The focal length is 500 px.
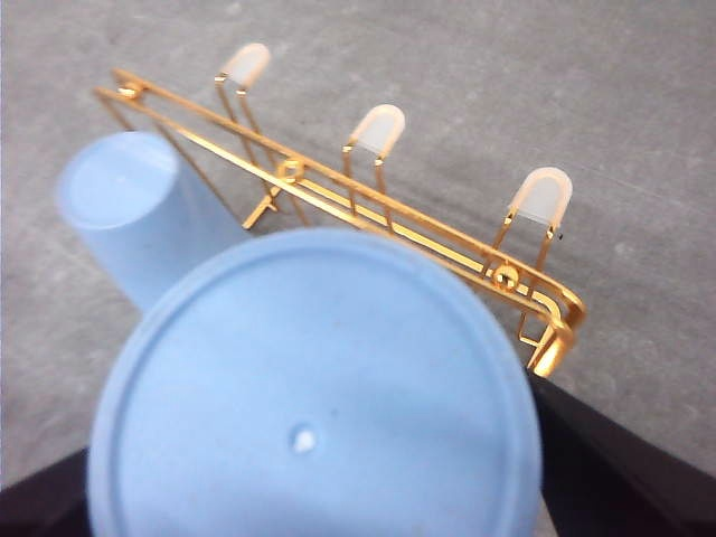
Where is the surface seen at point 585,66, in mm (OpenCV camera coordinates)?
(173, -159, 404)

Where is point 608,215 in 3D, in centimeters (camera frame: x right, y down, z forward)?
(16.6, -3.6, 35.2)

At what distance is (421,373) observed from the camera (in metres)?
0.079

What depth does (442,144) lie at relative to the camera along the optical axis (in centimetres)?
39.3

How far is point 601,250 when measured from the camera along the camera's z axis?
0.343m

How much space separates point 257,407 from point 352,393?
1.5cm

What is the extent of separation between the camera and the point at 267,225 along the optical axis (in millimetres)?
385

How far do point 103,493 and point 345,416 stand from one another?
3.6 cm

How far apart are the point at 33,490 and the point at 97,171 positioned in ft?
0.639

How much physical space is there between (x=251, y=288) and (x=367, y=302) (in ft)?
0.065

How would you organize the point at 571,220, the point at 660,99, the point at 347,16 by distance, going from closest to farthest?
the point at 571,220 → the point at 660,99 → the point at 347,16

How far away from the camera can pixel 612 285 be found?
33.2cm

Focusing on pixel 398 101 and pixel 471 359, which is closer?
pixel 471 359

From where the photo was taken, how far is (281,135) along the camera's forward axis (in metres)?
0.419

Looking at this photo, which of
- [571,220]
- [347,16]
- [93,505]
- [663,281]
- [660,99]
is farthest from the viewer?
[347,16]

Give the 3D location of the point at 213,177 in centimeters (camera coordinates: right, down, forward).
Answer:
(-12.5, -7.3, 41.1)

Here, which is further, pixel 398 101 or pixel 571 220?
pixel 398 101

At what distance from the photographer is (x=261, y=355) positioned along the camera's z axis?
8.1 cm

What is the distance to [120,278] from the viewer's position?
0.256 meters

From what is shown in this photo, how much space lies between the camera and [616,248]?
0.341m

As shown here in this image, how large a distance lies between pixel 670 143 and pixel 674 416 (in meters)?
0.193
